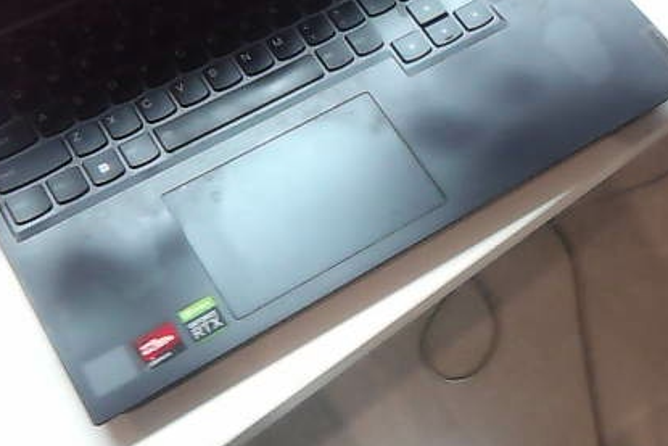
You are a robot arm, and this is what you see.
Operator: Depth to the touchpad, please. Reply in plain English.
Robot: It's 36.3 centimeters away.
Operator: How long is the touchpad in actual size? Reply in plain English.
Robot: Approximately 11.8 centimeters.
